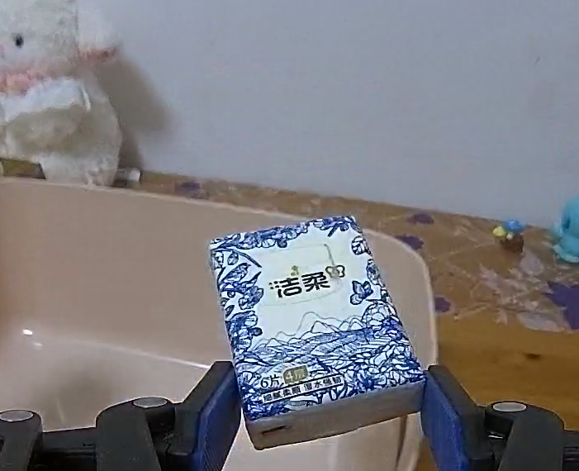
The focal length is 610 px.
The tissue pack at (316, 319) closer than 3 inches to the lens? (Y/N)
N
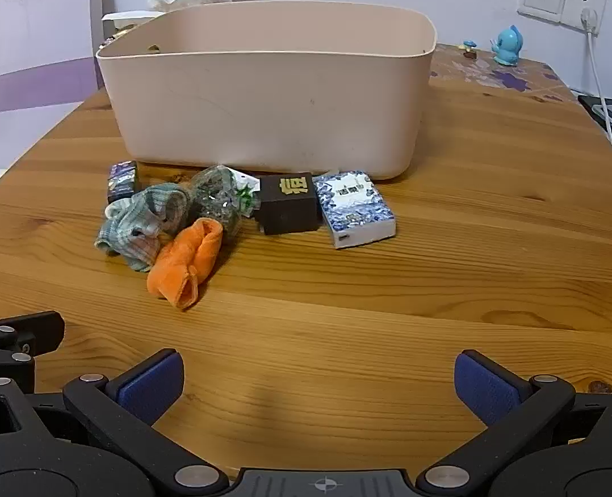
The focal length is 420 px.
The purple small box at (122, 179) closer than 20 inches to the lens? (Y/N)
Y
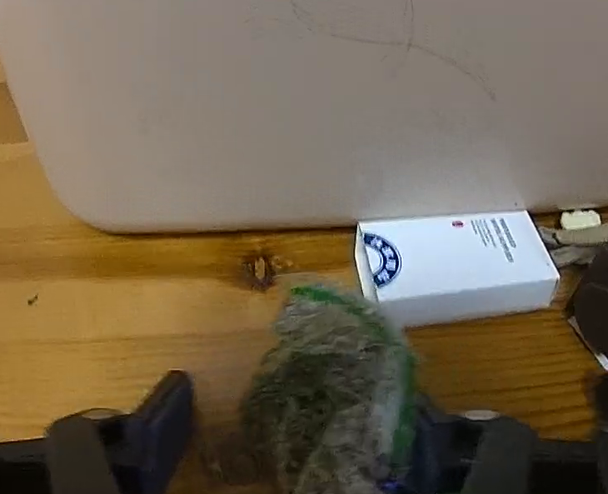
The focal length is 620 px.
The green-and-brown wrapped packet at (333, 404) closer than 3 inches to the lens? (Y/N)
N
